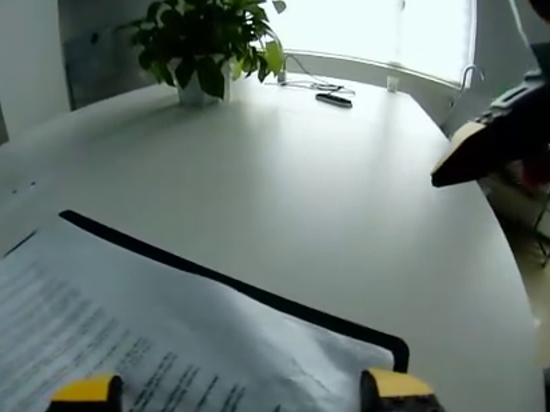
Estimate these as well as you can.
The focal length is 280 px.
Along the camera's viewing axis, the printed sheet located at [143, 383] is 99 millimeters out.
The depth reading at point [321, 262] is 194 millimeters.
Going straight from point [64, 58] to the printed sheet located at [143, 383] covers 3738 millimeters.
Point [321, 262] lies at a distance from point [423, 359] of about 97 millimeters.
